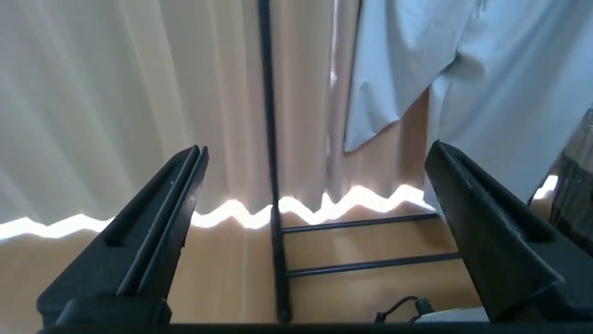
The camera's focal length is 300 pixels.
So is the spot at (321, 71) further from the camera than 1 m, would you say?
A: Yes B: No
B
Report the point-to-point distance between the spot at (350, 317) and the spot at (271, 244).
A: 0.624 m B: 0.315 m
B
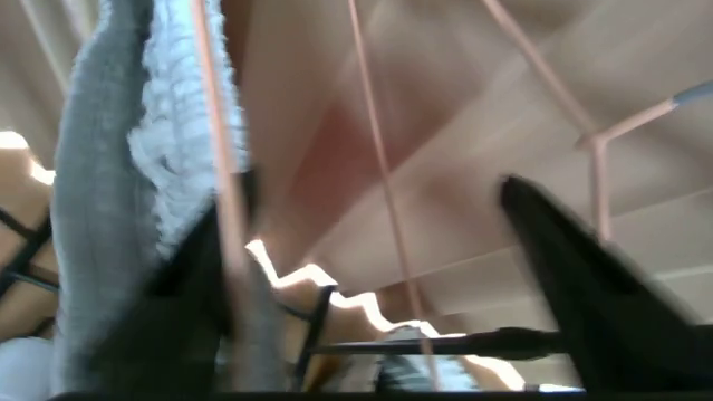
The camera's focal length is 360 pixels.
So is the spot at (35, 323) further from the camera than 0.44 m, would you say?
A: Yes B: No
A
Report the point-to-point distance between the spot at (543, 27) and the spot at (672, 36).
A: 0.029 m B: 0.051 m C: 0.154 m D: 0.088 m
D
